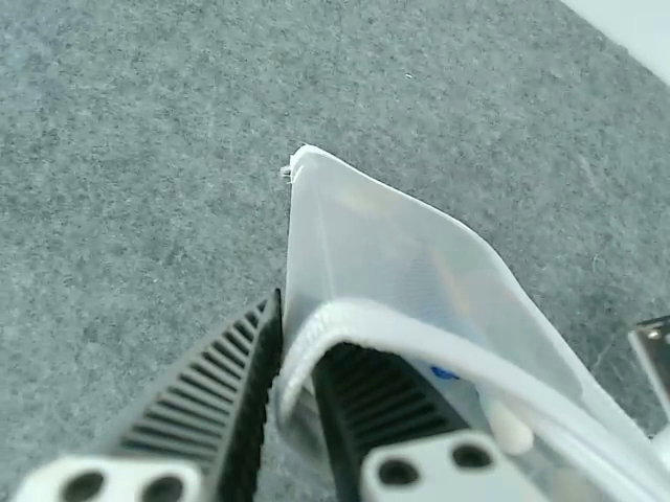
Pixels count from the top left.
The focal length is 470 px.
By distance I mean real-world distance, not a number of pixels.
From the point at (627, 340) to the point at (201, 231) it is two hundred ninety-nine millimetres.
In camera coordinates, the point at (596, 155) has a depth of three hundred seventy-eight millimetres.
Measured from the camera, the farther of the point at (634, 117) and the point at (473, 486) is the point at (634, 117).
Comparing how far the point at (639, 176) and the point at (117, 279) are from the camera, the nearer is the point at (117, 279).
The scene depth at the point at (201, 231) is two hundred ninety-two millimetres.
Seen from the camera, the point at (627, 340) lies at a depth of three hundred thirty-one millimetres.
